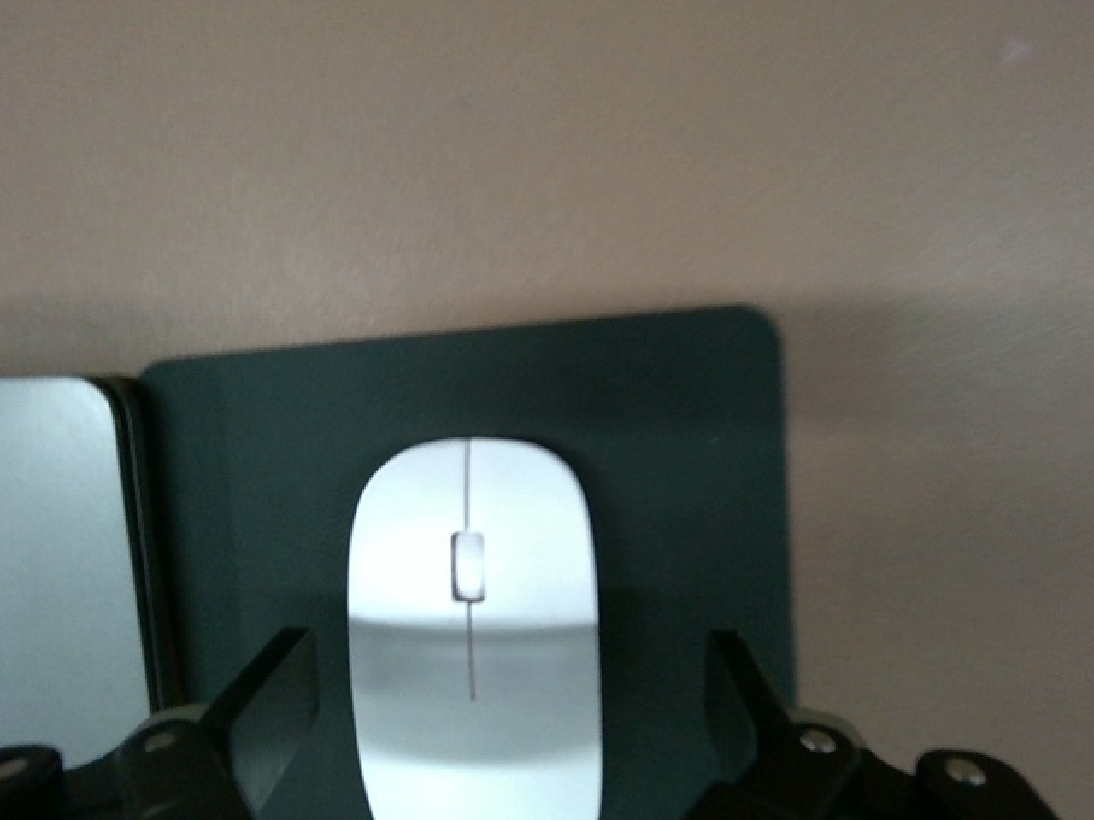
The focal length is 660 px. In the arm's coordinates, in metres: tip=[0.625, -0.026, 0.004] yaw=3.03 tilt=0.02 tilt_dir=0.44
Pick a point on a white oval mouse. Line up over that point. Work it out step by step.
White oval mouse: pixel (474, 634)
Spot straight below the gripper: (510, 667)
Offset right in the picture ≈ -0.007 m
Offset up in the picture ≈ 0.012 m
Picture right, in the arm's axes = (cos(yaw), sin(yaw)) = (cos(3.03), sin(3.03)) = (-0.994, 0.111)
Picture up, in the arm's axes = (-sin(yaw), cos(yaw)) = (-0.111, -0.994)
Move = offset right × picture right + offset up × picture up = -0.007 × (-0.994, 0.111) + 0.012 × (-0.111, -0.994) = (0.006, -0.013) m
New position = tip + move = (0.625, -0.026) + (0.006, -0.013) = (0.631, -0.039) m
Length of the move = √(0.006² + (-0.013)²) = 0.014 m
Lined up before the move (within 0.02 m)? 0.014 < 0.02, so yes
